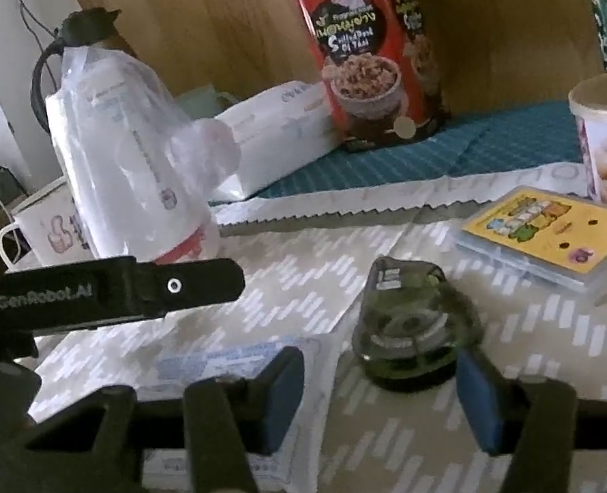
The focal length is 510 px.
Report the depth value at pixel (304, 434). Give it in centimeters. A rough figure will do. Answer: approx. 17 centimetres
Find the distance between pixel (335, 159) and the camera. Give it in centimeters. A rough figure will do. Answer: approx. 47 centimetres
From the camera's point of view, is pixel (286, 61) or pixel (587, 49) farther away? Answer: pixel (286, 61)
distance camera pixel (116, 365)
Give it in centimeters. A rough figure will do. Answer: approx. 28 centimetres
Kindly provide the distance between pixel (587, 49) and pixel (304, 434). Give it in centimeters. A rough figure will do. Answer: approx. 43 centimetres
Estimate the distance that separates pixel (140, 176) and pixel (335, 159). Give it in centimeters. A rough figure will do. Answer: approx. 21 centimetres
